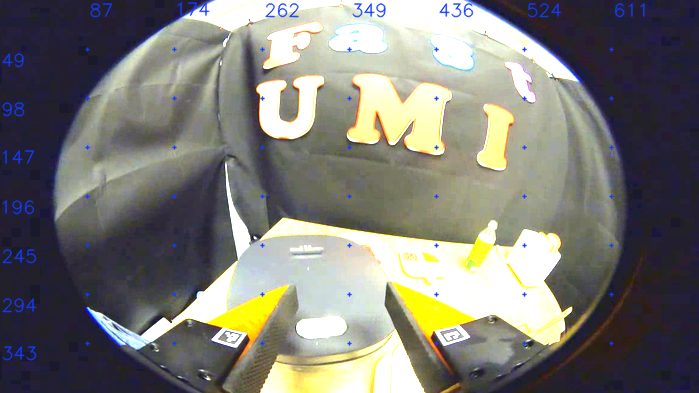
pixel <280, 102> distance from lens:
682 millimetres
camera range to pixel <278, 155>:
764 millimetres
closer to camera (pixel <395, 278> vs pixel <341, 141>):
Pixel <395, 278>
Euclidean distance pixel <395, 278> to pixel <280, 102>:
858 millimetres
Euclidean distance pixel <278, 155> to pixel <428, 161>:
604 millimetres
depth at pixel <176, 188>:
553 millimetres
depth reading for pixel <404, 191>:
694 millimetres
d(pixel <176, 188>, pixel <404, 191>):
930 millimetres
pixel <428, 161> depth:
640 millimetres
